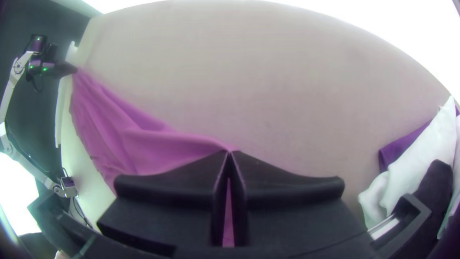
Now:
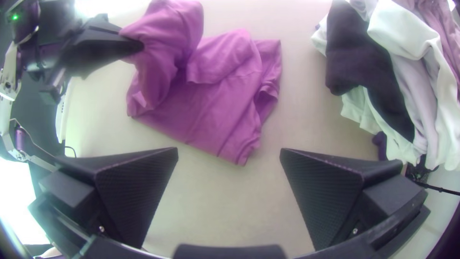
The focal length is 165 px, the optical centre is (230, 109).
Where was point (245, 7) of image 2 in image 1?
[260, 64]
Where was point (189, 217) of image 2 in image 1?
out of view
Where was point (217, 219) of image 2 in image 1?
out of view
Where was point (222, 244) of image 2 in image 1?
out of view
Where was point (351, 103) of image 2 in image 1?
out of view
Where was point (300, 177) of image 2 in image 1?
on the gripper
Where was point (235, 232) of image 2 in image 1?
out of view
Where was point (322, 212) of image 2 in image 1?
on the gripper
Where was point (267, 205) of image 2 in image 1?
out of view
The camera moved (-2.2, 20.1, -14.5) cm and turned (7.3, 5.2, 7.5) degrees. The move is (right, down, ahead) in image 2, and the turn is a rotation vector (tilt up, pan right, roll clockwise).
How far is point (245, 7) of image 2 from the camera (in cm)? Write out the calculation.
Match in image 1: (260, 64)
Lens distortion: too large to triangulate
Depth ≈ 31.8 cm
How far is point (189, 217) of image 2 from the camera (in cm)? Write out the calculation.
Match in image 1: out of view, so can't triangulate
Depth ≈ 27.3 cm
